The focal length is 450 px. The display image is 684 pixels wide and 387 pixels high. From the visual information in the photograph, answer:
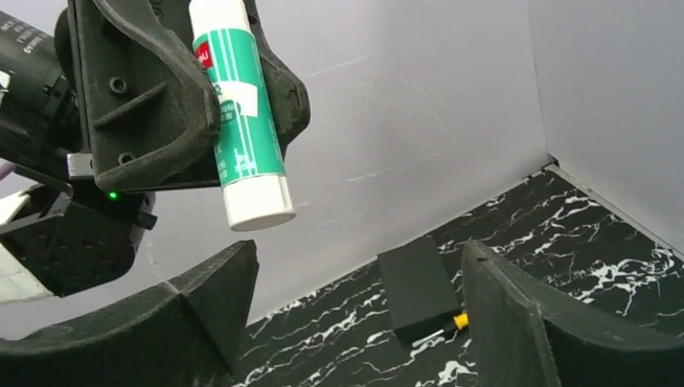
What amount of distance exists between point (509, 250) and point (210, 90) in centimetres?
65.4

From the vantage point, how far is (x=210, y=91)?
5.01 inches

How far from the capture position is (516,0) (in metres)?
0.69

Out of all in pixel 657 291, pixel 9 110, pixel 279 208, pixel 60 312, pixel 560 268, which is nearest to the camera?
pixel 279 208

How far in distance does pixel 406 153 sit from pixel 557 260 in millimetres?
294

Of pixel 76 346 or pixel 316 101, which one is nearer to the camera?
pixel 76 346

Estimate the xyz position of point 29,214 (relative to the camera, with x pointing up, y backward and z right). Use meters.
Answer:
(-0.013, -0.293, -0.191)

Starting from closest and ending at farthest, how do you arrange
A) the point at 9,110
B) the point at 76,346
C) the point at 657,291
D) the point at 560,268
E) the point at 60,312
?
the point at 76,346 < the point at 9,110 < the point at 657,291 < the point at 560,268 < the point at 60,312

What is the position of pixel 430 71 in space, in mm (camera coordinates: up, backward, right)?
(191, -703, 139)

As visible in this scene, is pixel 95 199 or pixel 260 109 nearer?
pixel 260 109

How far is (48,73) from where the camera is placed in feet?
0.79

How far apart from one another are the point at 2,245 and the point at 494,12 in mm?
669

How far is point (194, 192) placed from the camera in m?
0.70

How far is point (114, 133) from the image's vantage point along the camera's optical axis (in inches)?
7.05

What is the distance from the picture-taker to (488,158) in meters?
0.82

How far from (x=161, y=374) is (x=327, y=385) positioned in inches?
23.60

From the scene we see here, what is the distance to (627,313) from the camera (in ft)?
1.79

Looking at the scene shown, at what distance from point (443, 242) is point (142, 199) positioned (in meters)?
0.56

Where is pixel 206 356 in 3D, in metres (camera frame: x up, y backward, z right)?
(-0.037, -0.104, -0.030)

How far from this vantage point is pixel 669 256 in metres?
0.58

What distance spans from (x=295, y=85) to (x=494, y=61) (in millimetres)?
668

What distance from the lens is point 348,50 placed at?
0.65 m
